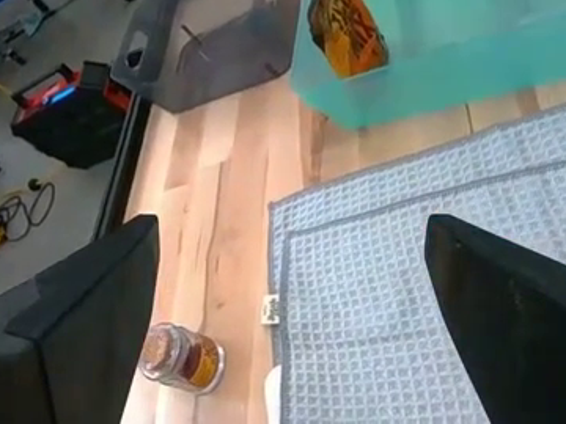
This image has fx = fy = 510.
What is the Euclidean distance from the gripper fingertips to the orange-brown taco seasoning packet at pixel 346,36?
I'd put it at 0.307 m.
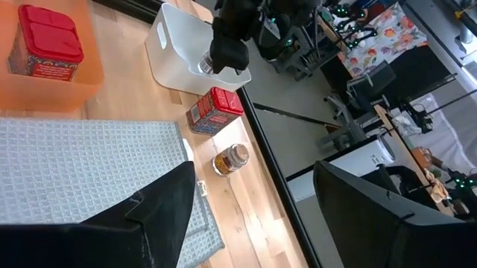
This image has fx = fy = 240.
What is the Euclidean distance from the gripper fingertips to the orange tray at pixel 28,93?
I'd put it at 0.271 m.
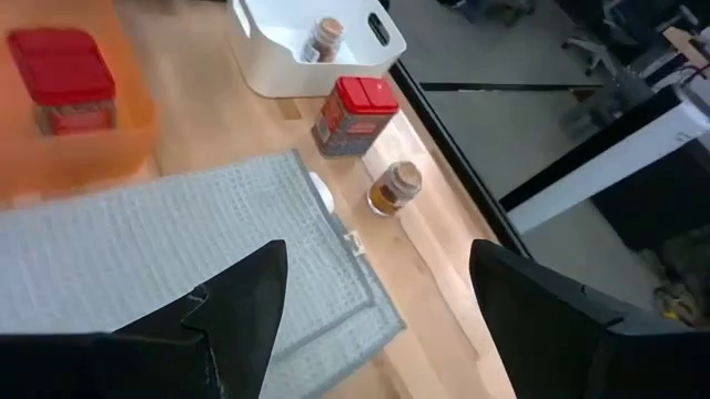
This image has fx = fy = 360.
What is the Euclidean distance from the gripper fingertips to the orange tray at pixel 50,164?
I'd put it at 0.266 m.
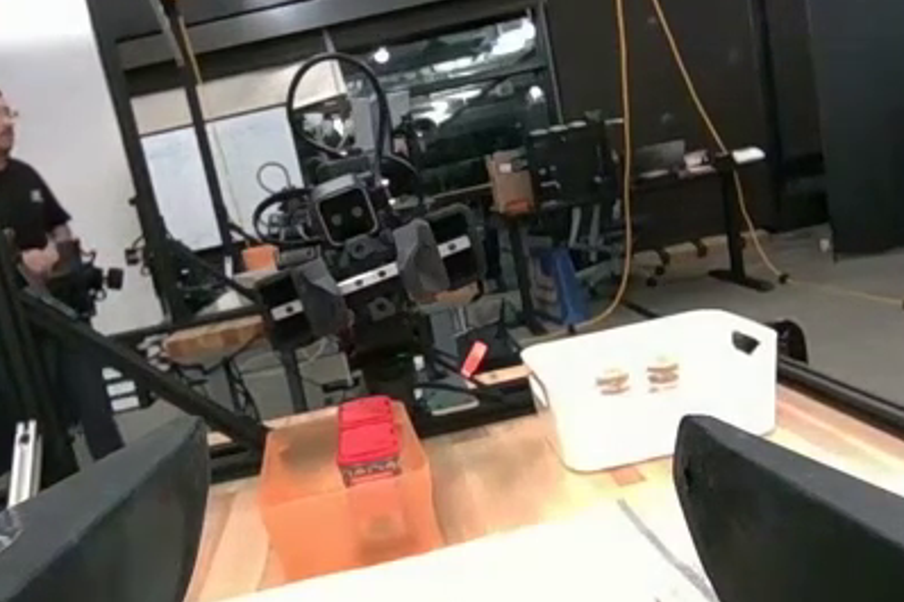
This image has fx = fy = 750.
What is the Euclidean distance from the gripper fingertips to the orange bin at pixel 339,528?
I'd put it at 0.434 m.
